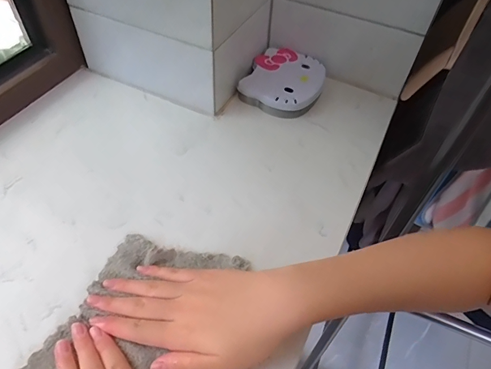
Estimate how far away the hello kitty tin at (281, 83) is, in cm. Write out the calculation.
Edge pixels: (253, 61), (321, 93)
Physical span ≈ 10.2 cm
Span in the image = √((321 - 253)² + (93 - 61)²) = 75 px
Focal length ≈ 370 px
Depth = focal length · physical span / span in the image = 370 · 10.2 / 75 = 50.3 cm
